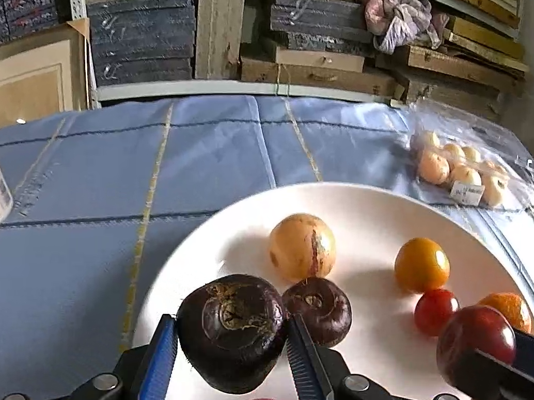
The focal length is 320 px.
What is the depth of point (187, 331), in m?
0.11
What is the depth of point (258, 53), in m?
1.10
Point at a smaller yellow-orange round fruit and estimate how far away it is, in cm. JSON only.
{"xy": [421, 264], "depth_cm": 17.4}
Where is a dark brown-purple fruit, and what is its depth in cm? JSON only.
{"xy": [229, 322], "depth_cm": 11.4}
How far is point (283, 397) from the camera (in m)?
0.15
